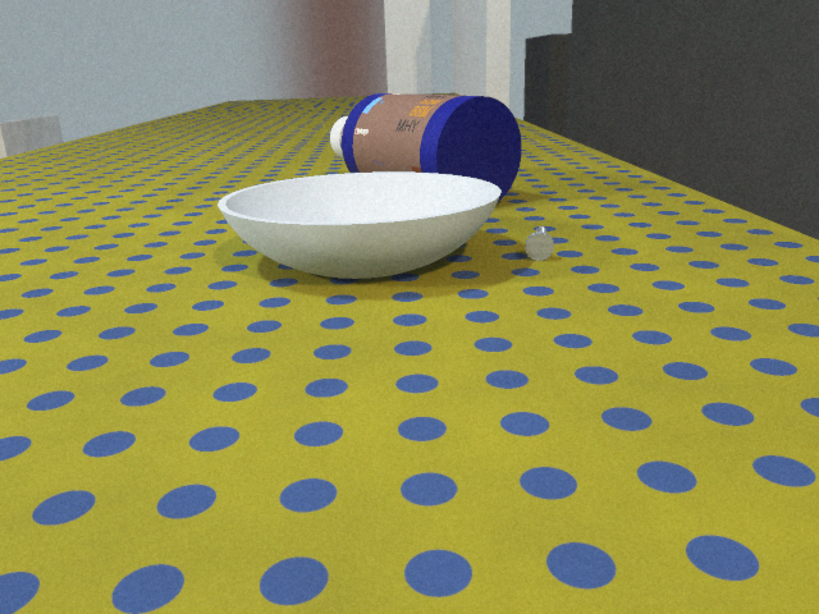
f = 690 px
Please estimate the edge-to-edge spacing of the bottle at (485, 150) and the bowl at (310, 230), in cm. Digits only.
2.9
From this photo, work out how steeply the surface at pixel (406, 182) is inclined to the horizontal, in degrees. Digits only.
66
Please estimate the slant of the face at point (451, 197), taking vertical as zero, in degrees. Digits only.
34
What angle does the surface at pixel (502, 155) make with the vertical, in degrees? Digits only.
0
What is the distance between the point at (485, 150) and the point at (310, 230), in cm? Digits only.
17.4
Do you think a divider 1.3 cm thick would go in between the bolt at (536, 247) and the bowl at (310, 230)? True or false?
true
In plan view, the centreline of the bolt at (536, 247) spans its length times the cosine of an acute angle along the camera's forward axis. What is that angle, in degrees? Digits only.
13
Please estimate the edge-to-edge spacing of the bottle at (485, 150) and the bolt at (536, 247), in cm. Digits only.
7.5
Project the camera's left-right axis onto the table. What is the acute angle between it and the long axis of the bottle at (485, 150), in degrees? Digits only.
55
